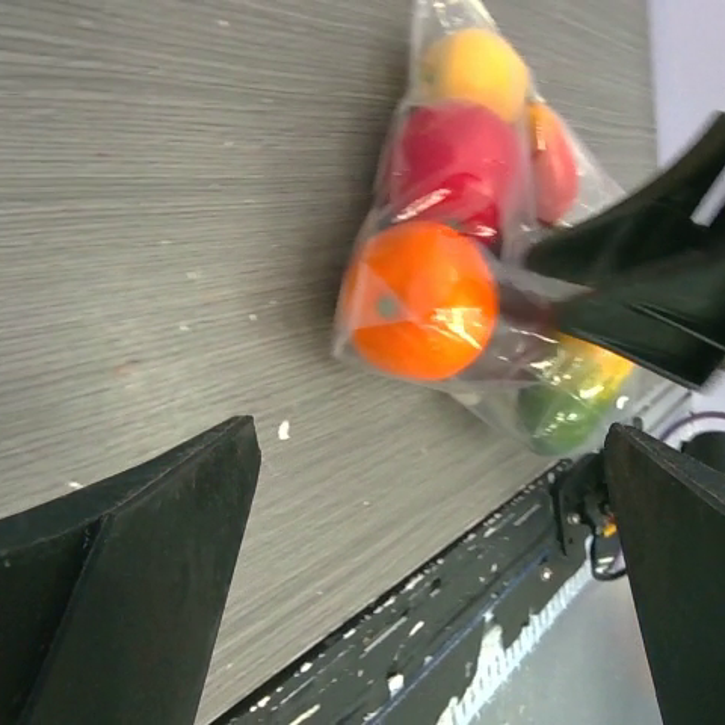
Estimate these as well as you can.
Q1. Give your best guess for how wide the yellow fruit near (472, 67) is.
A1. 6.2 centimeters

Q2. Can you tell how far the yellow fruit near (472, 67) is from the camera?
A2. 32.1 centimeters

